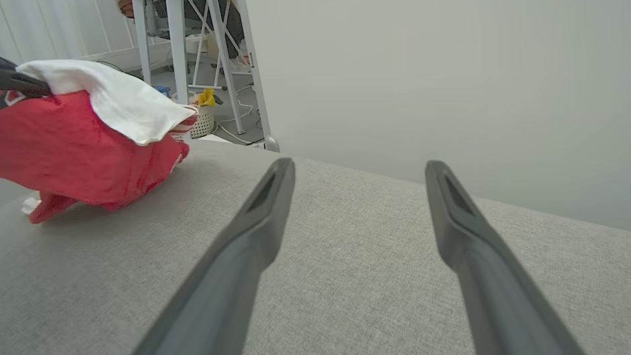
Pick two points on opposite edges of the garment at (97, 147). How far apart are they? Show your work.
True span ≈ 15.3 cm
Endpoints: (22, 64), (142, 196)
Span in pixels = √((142 − 22)² + (196 − 64)²) = 178 px
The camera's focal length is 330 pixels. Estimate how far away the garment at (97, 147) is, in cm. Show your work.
Depth = focal length × true span ÷ span in pixels = 330 × 15.3 ÷ 178 = 28.4 cm
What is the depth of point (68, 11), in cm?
235.7
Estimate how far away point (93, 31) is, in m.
2.51
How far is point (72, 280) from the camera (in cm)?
27.2
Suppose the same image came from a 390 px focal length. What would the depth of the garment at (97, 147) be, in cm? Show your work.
Depth = focal length × true span ÷ span in pixels = 390 × 15.3 ÷ 178 = 33.5 cm
